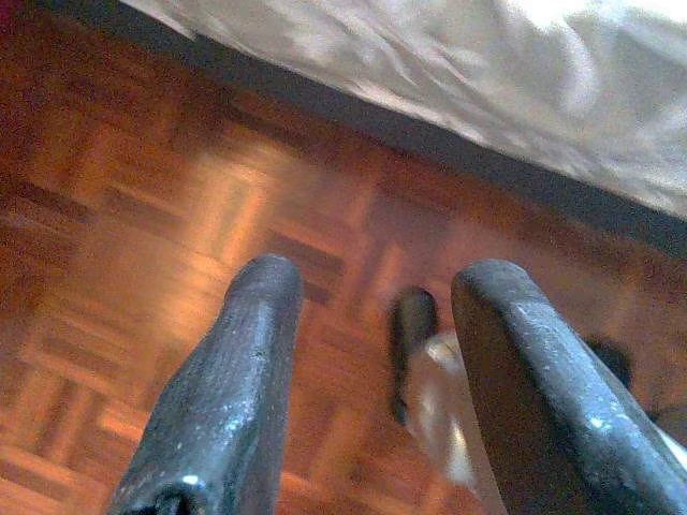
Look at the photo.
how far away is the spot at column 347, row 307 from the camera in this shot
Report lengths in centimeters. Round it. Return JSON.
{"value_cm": 66}

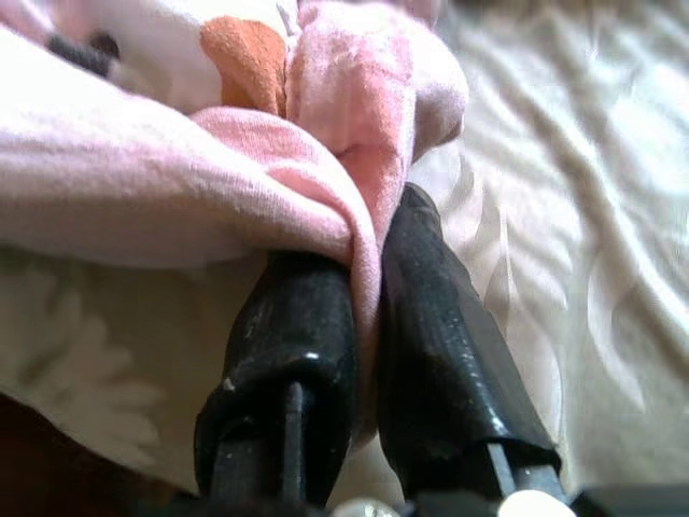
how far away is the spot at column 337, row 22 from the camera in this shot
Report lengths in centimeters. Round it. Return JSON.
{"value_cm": 9}

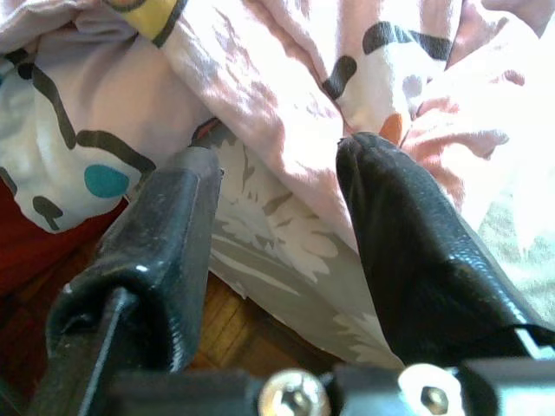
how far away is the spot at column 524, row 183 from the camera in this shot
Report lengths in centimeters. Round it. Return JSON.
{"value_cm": 16}

